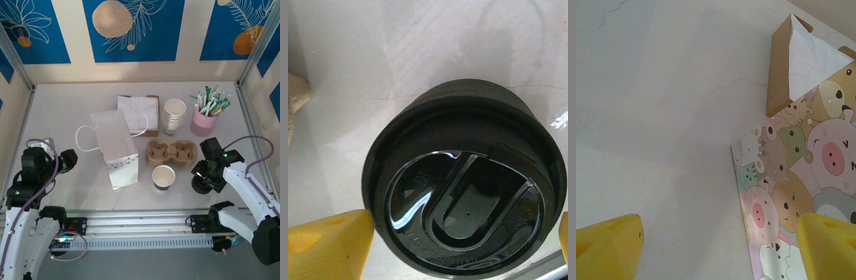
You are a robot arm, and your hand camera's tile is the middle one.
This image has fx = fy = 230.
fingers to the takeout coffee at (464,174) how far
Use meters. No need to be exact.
0.02
